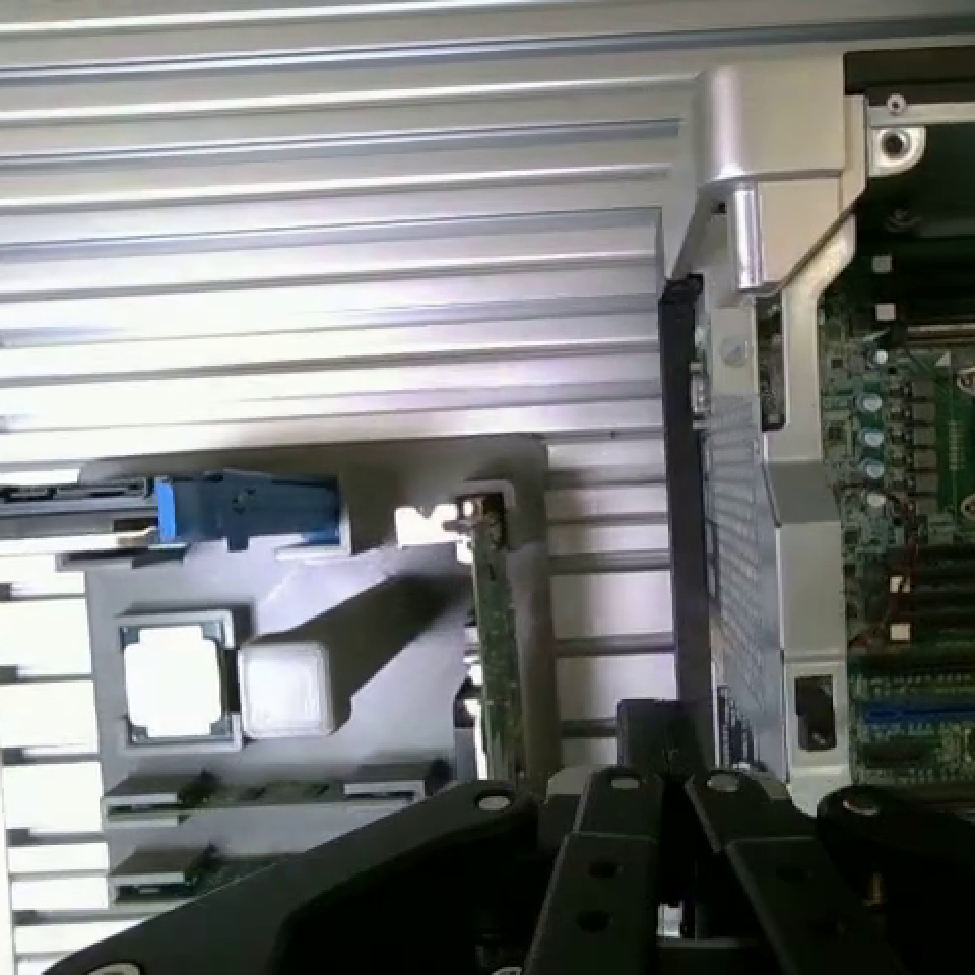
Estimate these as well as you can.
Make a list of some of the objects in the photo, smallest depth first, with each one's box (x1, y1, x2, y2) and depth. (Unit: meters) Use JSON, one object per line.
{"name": "white square block", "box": [238, 642, 339, 739], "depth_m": 0.232}
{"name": "blue plastic connector", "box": [154, 471, 341, 550], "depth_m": 0.244}
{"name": "gray parts tray", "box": [85, 437, 559, 900], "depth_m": 0.349}

